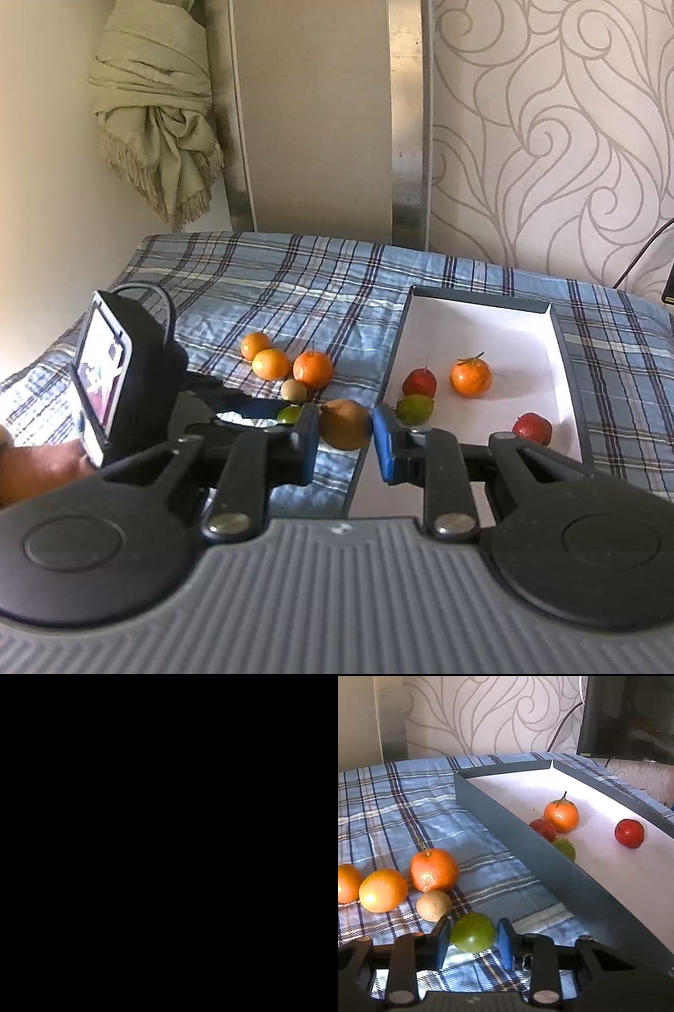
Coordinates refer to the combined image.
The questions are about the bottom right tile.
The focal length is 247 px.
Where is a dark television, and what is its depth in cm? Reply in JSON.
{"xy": [639, 710], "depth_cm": 53.9}
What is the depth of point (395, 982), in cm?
6.8
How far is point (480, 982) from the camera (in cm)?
14.0
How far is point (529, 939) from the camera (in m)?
0.10
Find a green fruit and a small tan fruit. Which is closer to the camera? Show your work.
Green fruit: pixel (473, 936), depth: about 13.9 cm
Small tan fruit: pixel (434, 905), depth: about 16.5 cm
Compare the depths: 13.9 < 16.5
Closer: green fruit
